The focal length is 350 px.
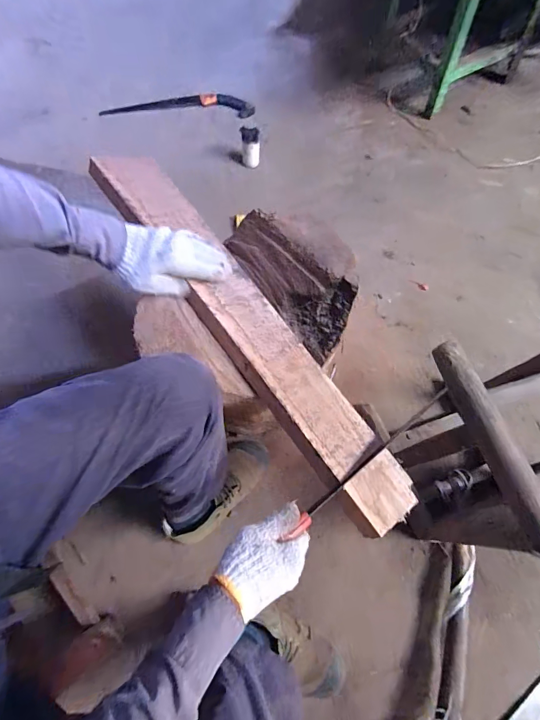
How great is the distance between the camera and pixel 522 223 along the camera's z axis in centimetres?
103.8

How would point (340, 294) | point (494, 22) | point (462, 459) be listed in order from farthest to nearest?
point (494, 22)
point (462, 459)
point (340, 294)

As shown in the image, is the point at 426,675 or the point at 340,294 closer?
the point at 340,294

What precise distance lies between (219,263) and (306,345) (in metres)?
0.195

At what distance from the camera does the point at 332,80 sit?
4.323 ft

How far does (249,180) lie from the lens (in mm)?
1174

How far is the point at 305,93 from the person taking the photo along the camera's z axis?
1330mm

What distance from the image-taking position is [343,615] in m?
0.717

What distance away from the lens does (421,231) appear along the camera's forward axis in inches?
41.61

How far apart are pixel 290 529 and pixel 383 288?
0.760 metres

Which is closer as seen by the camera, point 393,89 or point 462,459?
point 462,459

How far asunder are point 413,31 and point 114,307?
4.559 ft

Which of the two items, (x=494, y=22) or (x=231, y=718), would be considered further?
(x=494, y=22)

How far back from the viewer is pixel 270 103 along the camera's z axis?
133.7cm

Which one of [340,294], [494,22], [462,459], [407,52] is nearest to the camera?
[340,294]

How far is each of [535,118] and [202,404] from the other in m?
1.534

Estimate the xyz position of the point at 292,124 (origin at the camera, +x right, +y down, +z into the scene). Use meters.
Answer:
(0.084, -0.878, 1.322)

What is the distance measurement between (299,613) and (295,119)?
1540mm

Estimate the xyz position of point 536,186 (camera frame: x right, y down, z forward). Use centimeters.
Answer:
(81.9, -53.4, 109.0)

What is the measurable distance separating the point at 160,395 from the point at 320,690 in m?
0.658

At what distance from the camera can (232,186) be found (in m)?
1.195

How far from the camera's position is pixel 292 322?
60.3 centimetres

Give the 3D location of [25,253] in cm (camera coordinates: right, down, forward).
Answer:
(-62.7, -27.2, 90.7)
